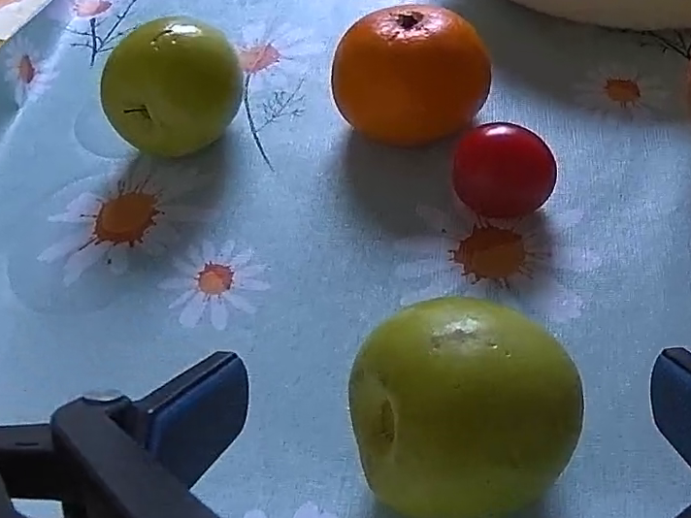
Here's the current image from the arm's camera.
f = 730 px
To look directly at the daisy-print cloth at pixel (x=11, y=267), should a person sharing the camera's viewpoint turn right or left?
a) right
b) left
b
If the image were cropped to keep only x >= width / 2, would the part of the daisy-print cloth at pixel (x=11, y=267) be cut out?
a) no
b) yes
b
